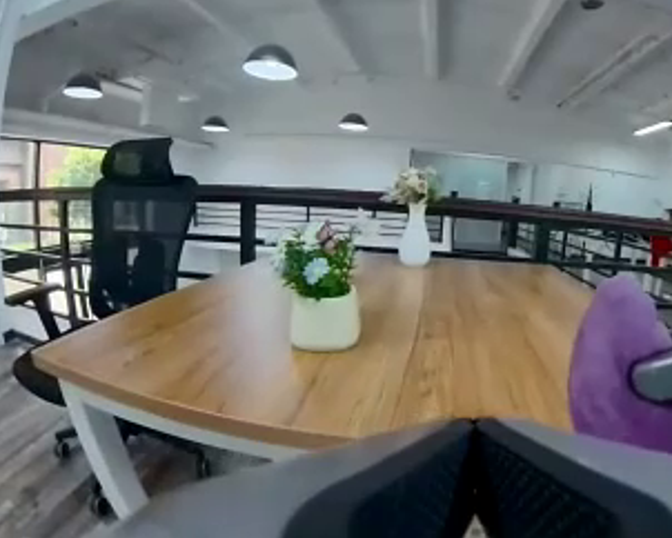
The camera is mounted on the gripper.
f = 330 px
Q: depth of the cloth seen at 626,363
A: 5.8in from the camera.
Q: How do pixel 170,254 and pixel 604,356 compare, which is closer to the camera?
A: The nearer one is pixel 604,356.
Q: Range to pixel 297,334?
A: 20.1in.
